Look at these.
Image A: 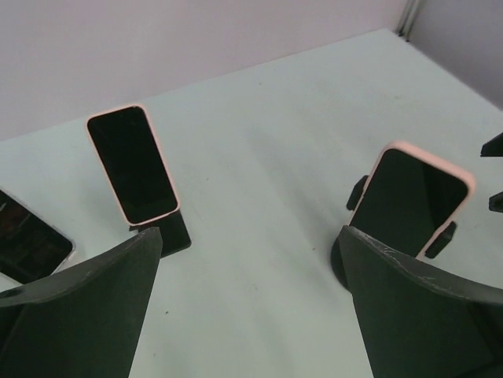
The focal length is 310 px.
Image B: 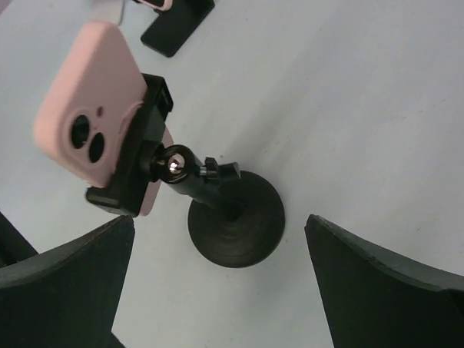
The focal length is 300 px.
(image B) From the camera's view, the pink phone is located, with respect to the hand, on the left.
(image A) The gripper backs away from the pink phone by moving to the left.
